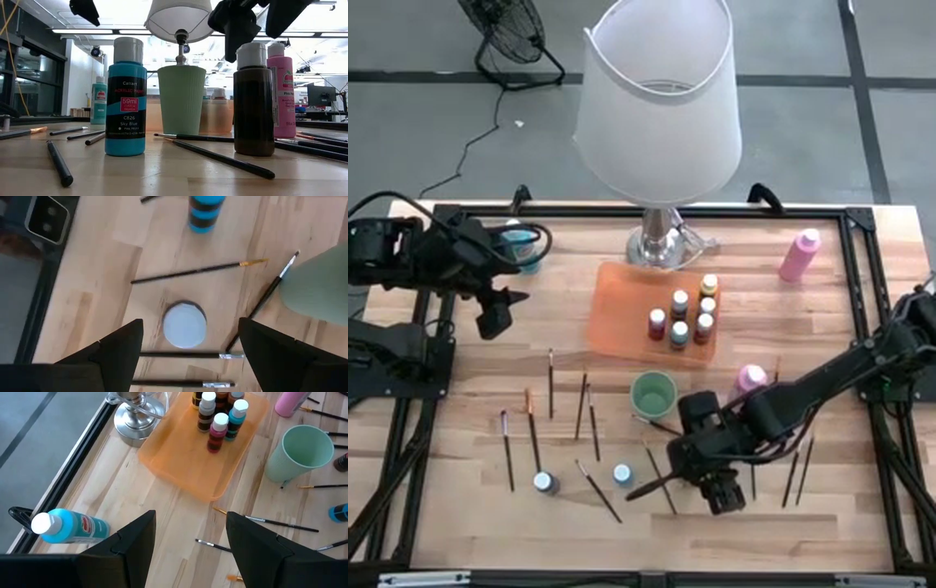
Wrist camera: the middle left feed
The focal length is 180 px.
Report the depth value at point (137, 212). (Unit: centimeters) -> 21.6
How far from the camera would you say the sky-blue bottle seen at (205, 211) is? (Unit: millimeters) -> 162
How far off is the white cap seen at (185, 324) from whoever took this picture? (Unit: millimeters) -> 199
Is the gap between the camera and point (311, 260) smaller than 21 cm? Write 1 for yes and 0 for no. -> 1
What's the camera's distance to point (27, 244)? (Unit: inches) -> 8.6
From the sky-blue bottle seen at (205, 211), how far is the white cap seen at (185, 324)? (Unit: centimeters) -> 11.6
